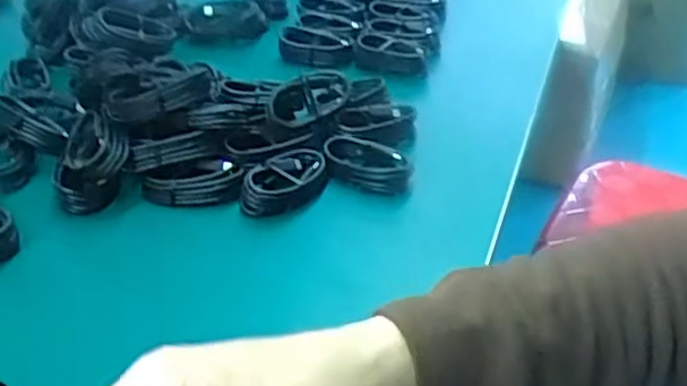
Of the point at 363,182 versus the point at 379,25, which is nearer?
the point at 363,182

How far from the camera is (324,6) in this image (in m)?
0.784

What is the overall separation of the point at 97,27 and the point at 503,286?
487 mm

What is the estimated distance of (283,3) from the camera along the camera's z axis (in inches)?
31.24

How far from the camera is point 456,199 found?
4.234 feet

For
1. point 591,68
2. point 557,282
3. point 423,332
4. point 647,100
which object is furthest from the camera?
point 647,100

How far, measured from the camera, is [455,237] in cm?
134.7

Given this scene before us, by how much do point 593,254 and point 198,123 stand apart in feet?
1.099

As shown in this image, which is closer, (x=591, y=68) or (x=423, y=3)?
(x=423, y=3)

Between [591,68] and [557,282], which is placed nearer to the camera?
[557,282]

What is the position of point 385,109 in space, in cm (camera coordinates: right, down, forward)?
(3.6, -7.1, 63.7)

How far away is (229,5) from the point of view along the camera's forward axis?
0.770 m

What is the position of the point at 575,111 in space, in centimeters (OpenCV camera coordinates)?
(53.1, -18.7, 167.8)

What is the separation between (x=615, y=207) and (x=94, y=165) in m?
0.698

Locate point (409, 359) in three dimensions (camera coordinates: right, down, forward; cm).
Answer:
(2.3, 5.8, 25.7)

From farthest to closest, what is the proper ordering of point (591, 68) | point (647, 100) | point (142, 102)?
point (647, 100) > point (591, 68) > point (142, 102)

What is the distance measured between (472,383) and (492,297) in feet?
0.111

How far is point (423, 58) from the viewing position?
707mm

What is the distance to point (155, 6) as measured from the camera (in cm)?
73.8

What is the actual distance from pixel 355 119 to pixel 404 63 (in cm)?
10.8

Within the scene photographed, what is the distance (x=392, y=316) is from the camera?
0.871 ft

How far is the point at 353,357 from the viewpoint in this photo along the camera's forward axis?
0.240 metres

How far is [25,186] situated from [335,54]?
295mm
